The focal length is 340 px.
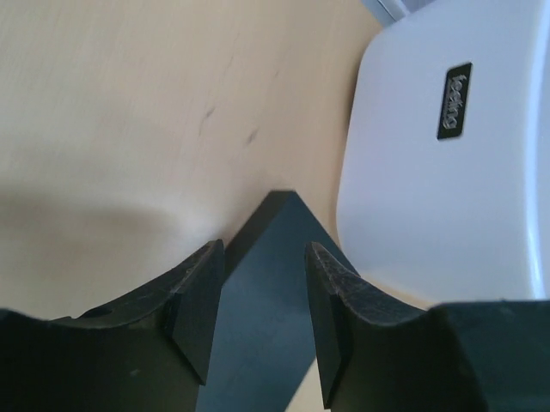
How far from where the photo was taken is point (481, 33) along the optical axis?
0.181 metres

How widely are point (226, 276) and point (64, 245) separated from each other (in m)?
0.083

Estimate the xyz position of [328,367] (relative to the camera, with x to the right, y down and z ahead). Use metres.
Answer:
(0.013, 0.040, 0.085)

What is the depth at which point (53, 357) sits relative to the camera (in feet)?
0.140

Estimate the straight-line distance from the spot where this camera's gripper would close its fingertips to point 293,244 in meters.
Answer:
0.072

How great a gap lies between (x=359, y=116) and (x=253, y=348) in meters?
0.182

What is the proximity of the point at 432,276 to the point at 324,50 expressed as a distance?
0.188m

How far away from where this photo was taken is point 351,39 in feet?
0.934

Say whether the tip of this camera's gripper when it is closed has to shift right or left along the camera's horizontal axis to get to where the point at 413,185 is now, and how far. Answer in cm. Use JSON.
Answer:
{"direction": "right", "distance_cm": 8.6}

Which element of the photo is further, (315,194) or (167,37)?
(315,194)

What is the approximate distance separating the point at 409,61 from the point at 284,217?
135 mm

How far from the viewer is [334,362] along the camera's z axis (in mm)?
76

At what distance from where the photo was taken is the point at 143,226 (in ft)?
0.608

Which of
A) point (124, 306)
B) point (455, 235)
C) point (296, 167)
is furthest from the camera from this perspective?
point (296, 167)

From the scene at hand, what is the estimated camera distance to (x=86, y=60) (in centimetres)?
16.6

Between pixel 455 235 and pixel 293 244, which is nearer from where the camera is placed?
pixel 455 235

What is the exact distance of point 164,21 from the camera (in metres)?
0.189

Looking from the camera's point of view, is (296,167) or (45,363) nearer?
(45,363)

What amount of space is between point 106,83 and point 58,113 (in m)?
0.029

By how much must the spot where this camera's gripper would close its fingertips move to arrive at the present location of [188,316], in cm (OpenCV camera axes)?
(-1.8, 1.3, -5.8)

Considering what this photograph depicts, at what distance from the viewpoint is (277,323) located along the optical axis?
0.699 ft

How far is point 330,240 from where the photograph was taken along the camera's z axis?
241mm

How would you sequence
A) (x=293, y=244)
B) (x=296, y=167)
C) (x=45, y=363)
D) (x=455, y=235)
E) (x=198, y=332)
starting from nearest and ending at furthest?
(x=45, y=363), (x=198, y=332), (x=455, y=235), (x=293, y=244), (x=296, y=167)

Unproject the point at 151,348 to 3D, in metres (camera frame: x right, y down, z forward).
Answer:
(-0.025, 0.027, 0.066)

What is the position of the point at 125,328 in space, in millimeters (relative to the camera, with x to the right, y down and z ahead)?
(-25, 20, 56)

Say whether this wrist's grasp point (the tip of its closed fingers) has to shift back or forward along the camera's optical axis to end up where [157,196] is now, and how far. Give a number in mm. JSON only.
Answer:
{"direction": "forward", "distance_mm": 41}
